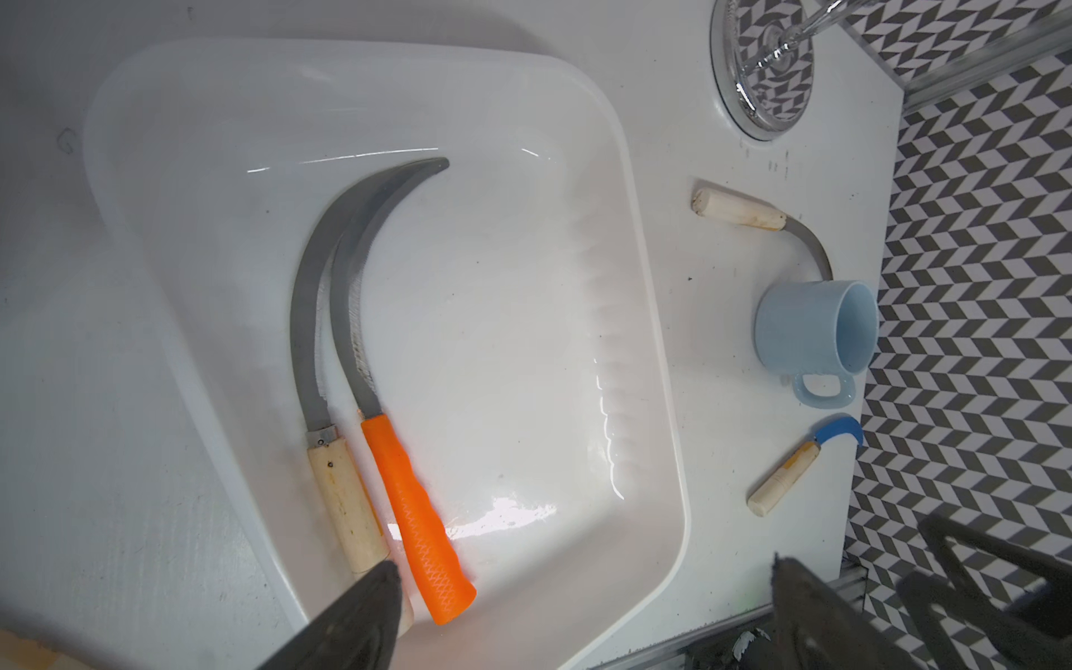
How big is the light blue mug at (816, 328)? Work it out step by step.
Physical span ≈ 13.7 cm
Edges: (816, 281), (816, 407)
Span in the image = 407 - 281 = 126 px
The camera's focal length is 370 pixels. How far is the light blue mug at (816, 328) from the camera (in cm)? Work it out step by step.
Depth = focal length × physical span / span in the image = 370 × 13.7 / 126 = 40.2 cm
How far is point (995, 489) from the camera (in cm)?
49.7
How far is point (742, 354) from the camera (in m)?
0.428
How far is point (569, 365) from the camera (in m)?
0.320
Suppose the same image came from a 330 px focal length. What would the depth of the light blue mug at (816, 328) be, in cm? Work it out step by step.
Depth = focal length × physical span / span in the image = 330 × 13.7 / 126 = 35.9 cm
